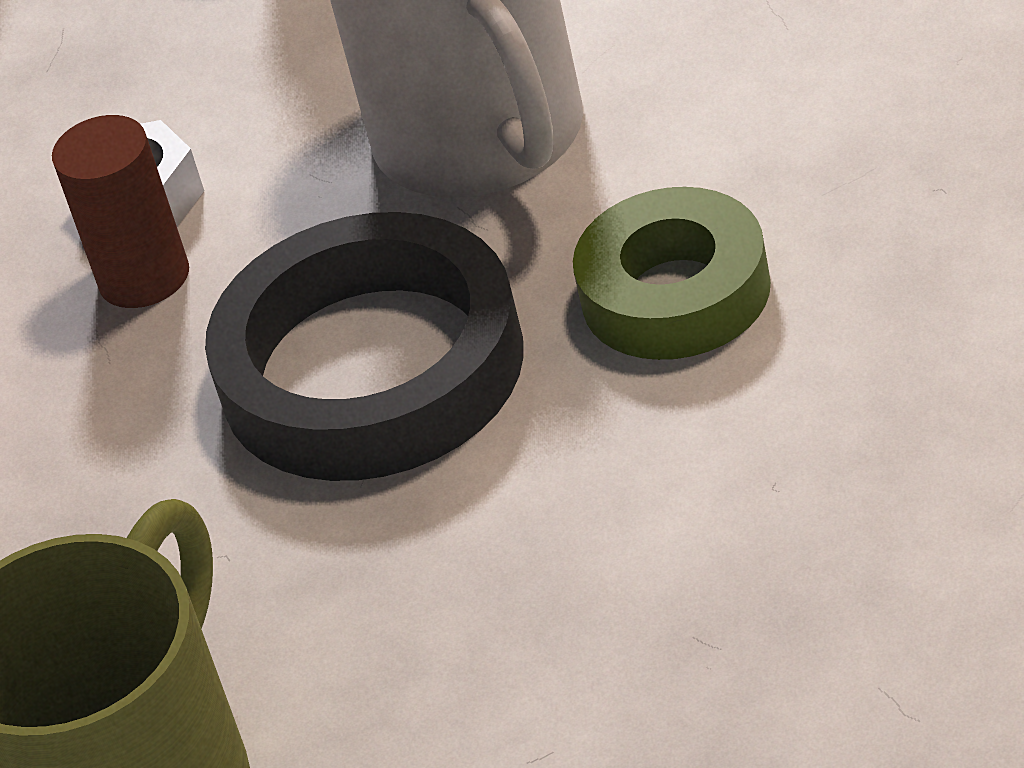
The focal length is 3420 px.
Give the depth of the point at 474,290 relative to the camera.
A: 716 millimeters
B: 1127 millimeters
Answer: B
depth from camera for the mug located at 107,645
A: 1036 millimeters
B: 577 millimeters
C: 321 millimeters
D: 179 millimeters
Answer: A
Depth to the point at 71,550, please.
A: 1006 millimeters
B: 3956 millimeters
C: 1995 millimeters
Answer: A
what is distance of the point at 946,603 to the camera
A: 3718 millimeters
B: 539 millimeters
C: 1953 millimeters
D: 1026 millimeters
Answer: D
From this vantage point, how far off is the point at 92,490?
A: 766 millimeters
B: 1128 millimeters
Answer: B
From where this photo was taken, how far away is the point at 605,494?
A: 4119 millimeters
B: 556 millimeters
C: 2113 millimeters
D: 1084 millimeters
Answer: D
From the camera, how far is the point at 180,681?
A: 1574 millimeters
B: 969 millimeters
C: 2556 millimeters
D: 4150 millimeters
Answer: B
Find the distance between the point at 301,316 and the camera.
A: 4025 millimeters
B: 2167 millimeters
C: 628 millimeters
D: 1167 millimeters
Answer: D
